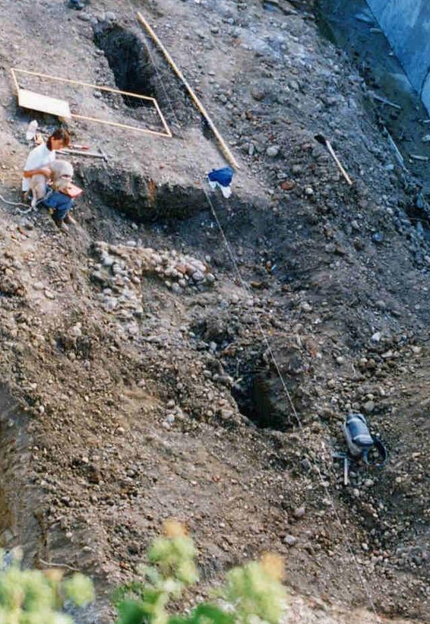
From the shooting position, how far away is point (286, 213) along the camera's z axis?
1049 cm

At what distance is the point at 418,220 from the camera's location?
479 inches

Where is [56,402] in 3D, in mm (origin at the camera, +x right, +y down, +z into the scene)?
(-1223, 698, 7133)

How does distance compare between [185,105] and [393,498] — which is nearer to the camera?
[393,498]

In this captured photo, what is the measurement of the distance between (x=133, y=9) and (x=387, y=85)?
16.4ft

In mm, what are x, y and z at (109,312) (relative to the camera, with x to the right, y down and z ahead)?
(-952, 9, 8417)

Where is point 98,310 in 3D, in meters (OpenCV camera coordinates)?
(-1.04, -0.01, 8.30)

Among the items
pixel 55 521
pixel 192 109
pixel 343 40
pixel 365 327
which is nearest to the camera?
pixel 55 521

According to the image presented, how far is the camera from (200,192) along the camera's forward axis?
10140 millimetres

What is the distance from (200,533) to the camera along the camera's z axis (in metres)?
6.84

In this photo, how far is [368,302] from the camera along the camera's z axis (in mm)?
9843

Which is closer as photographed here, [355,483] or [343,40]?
[355,483]

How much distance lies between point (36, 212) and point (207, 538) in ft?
11.5

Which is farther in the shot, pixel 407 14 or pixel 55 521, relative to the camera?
pixel 407 14

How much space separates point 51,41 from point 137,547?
6904 mm

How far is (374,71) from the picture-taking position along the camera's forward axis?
1580cm

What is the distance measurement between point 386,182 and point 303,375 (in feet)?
13.1

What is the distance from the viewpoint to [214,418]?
802 cm

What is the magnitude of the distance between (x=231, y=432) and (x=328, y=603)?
5.56 ft

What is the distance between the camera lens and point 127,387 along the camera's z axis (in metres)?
7.80

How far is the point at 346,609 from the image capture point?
7.03 meters

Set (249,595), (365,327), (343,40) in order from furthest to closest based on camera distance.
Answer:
(343,40) > (365,327) > (249,595)

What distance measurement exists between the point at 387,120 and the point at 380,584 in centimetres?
883
